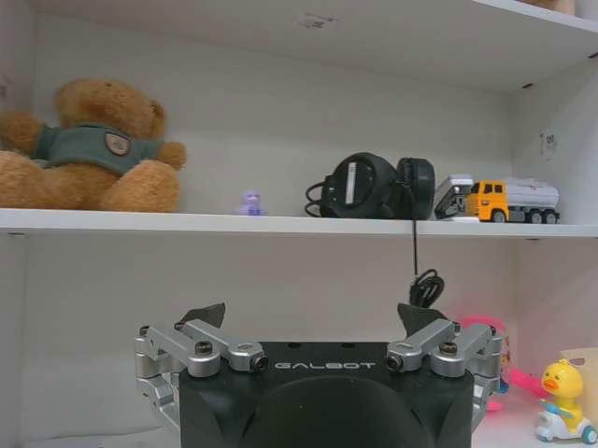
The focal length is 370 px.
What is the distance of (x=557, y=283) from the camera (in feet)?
2.439

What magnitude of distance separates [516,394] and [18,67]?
1044 mm

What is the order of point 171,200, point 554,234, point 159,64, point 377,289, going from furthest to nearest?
point 377,289, point 159,64, point 554,234, point 171,200

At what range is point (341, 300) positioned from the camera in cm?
69.6

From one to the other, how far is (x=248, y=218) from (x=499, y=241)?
0.666m

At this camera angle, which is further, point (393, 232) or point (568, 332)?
point (568, 332)

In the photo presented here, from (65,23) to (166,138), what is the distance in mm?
229

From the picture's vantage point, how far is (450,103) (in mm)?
803

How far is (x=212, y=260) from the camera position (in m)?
0.625

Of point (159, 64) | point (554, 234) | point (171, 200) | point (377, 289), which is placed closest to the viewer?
point (171, 200)

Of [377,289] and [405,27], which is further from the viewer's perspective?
[377,289]

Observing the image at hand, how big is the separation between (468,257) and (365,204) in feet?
1.411

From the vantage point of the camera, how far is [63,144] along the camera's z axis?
46.0 centimetres

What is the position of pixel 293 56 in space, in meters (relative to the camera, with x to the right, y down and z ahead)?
(0.001, -0.317, 0.686)

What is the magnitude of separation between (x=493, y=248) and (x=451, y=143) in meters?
0.255

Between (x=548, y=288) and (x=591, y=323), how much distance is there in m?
0.098

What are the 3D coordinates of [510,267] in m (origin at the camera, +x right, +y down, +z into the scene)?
(0.496, 0.097, 0.831)

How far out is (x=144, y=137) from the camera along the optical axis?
547 millimetres

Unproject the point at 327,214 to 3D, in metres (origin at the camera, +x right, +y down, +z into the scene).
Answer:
(0.053, -0.017, 0.572)

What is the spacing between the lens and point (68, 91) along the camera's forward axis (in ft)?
1.662

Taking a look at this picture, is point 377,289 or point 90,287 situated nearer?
point 90,287

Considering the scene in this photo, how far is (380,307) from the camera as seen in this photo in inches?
28.38

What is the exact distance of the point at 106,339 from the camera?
0.569 metres
